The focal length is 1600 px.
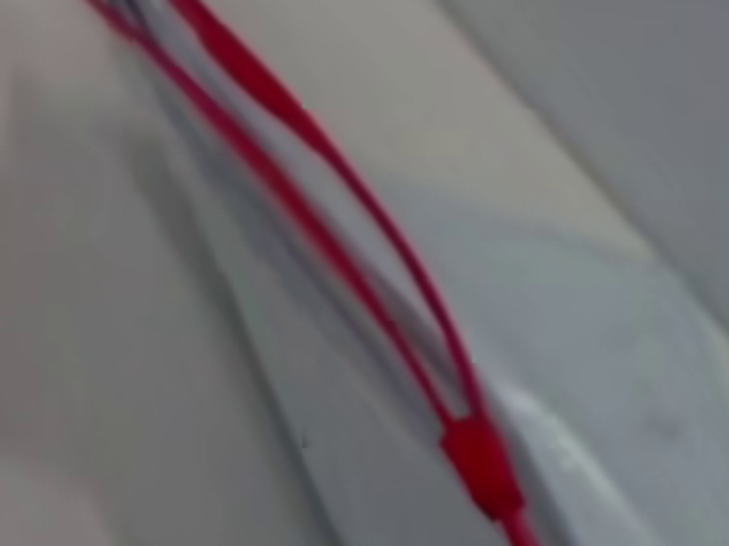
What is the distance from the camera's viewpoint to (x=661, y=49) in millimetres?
471

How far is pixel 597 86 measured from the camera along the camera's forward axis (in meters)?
0.490

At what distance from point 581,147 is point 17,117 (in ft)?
0.652

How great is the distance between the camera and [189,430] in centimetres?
32.0

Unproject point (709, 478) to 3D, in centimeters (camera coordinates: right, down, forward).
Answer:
(8.4, 5.0, 39.6)

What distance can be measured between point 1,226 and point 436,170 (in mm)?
140

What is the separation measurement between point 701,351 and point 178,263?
0.173 meters

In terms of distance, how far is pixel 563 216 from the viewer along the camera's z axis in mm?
460

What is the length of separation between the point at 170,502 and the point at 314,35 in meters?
0.191

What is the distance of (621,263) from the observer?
46.7 centimetres

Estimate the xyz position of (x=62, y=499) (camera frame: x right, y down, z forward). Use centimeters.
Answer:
(-5.6, 4.2, 29.5)

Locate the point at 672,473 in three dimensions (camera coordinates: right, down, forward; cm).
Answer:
(7.4, 4.8, 39.1)

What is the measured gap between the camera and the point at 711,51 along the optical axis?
1.508 feet

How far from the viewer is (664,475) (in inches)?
15.32

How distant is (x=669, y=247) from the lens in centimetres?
48.1

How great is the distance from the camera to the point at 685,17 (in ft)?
1.520
